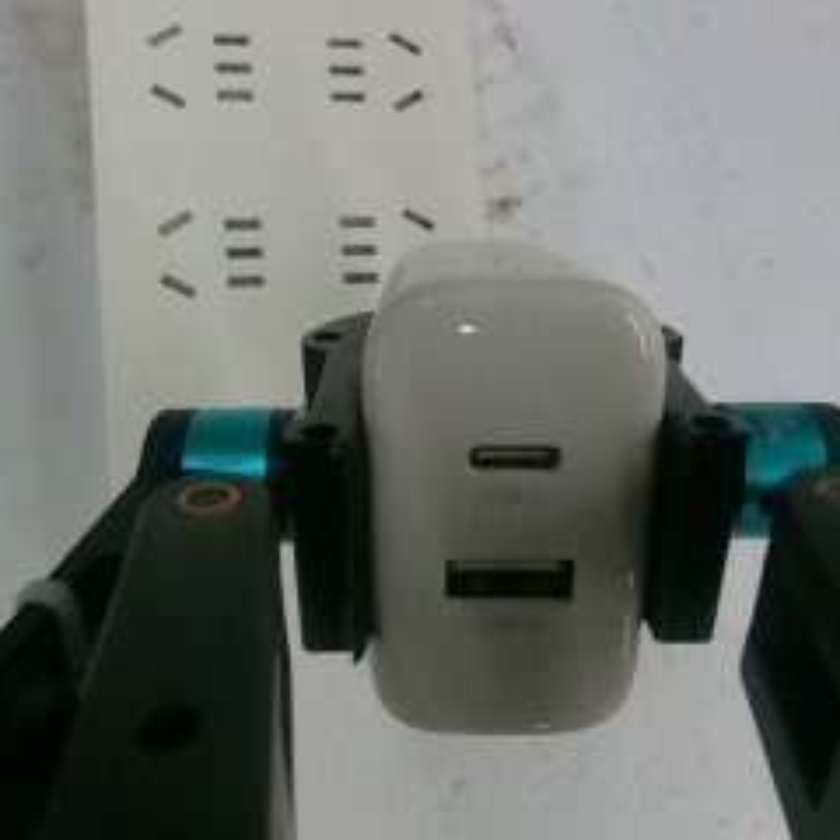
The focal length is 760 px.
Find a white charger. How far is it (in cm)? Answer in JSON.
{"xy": [512, 362], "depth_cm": 8.5}
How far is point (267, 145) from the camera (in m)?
0.169
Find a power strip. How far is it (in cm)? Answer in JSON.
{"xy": [285, 138], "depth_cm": 17.0}
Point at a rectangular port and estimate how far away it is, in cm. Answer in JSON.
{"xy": [477, 579], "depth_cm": 9.2}
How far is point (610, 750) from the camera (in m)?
0.208
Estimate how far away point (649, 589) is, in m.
0.095
